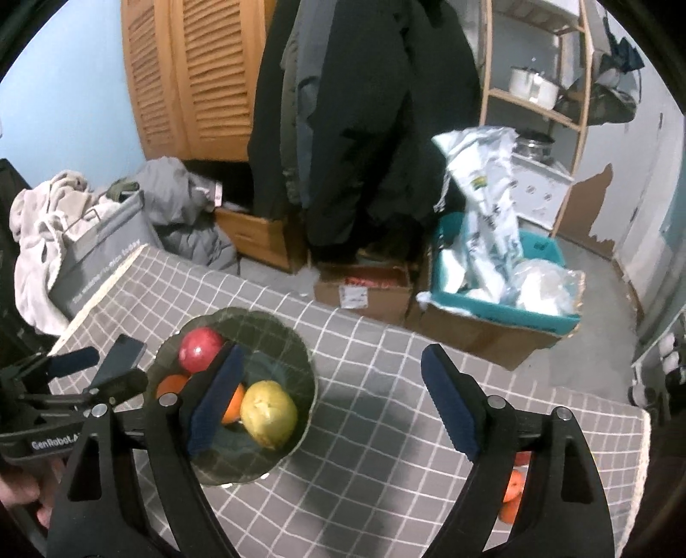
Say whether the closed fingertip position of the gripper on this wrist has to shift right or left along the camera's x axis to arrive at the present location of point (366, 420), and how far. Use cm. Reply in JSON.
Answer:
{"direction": "right", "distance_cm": 3.9}

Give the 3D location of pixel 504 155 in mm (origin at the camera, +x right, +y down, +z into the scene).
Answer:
(368, -262, 432)

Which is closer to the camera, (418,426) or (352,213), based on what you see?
(418,426)

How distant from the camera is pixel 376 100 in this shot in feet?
1.29

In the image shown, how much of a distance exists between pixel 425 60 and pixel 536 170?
1.251ft

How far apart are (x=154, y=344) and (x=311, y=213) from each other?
16.08 inches

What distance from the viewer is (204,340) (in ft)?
1.00

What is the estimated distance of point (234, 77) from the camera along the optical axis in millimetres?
520

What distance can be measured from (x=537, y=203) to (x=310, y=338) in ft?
2.17

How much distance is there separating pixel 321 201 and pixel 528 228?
57.8cm

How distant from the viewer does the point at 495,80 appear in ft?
1.85

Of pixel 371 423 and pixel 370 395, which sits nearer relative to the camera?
pixel 371 423

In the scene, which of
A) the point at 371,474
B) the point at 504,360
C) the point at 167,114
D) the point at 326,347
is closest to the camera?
the point at 371,474

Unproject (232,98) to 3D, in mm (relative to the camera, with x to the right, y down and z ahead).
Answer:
(-273, -494, 568)

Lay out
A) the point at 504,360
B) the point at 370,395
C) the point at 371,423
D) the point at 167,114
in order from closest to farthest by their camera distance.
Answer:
the point at 371,423
the point at 370,395
the point at 504,360
the point at 167,114

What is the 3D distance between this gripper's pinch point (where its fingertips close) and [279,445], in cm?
19.0

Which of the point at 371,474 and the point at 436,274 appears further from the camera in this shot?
the point at 436,274

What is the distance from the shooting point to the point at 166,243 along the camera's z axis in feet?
2.52

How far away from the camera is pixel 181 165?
0.74 metres

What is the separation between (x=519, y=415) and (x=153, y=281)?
58.3cm

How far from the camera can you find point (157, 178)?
2.198ft

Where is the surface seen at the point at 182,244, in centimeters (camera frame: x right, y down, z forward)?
(-51.4, -11.4, 80.7)

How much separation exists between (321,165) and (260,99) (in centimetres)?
24.3

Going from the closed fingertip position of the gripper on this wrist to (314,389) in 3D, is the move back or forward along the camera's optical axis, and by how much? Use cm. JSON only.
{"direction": "forward", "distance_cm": 14.7}

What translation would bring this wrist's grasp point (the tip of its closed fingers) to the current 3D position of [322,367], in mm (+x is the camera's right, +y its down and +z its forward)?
(-13, 83, 210)

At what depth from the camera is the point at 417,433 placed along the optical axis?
0.27 metres

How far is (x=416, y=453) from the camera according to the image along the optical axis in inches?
9.80
